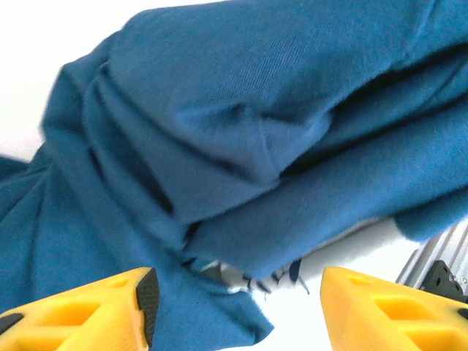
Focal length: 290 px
how far ahead along the gripper direction is the navy cloth at (231, 131)
Reply in plain English. The along-axis distance from the fingertips to the navy cloth at (231, 131) works out to 3.9 cm.
Which side of the fingers is the navy cloth at (231, 131) on, and how far over? Reply in plain English. Compared with the fingertips, the navy cloth at (231, 131) sits off to the side by 0.3 cm to the left.
What is the vertical displacement of the navy cloth at (231, 131) from the gripper axis in the gripper frame? Reply in plain English. Viewed through the wrist-mounted camera, the navy cloth at (231, 131) is displaced vertically from the gripper's boresight by 3.9 cm up.
